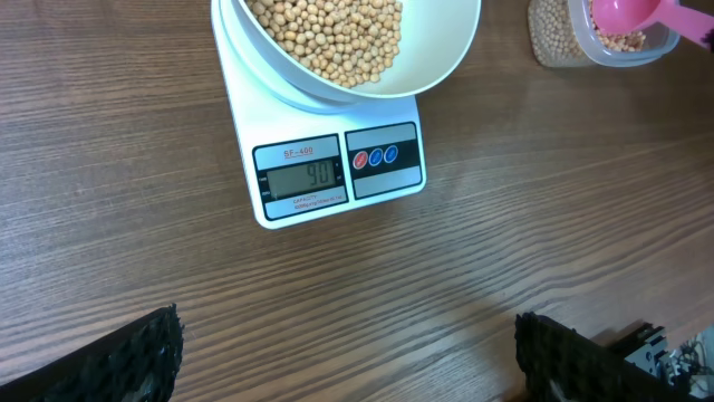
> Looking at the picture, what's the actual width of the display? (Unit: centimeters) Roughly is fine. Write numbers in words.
two centimetres
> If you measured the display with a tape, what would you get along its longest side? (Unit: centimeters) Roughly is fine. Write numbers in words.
five centimetres
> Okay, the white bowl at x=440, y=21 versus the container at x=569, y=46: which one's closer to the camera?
the white bowl
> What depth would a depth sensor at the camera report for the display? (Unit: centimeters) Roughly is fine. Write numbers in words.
twenty-eight centimetres
